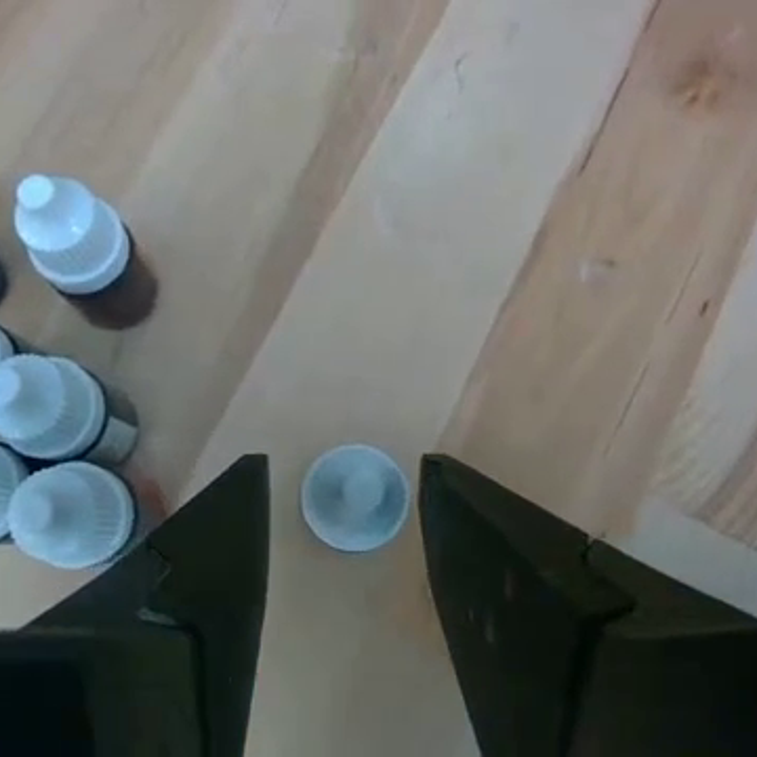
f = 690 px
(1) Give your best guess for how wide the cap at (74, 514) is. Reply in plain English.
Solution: Approximately 2.1 cm.
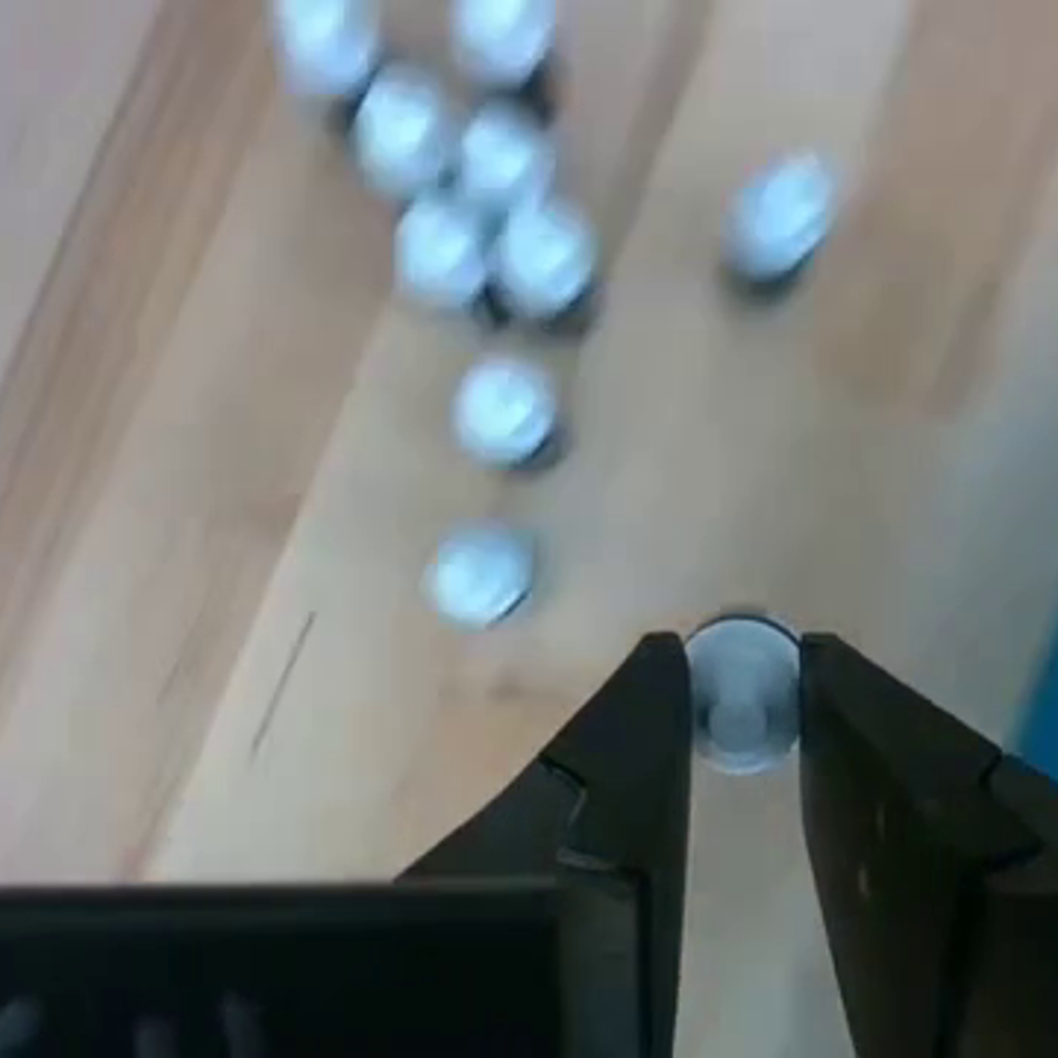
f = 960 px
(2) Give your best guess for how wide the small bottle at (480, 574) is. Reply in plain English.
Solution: Approximately 1.9 cm.
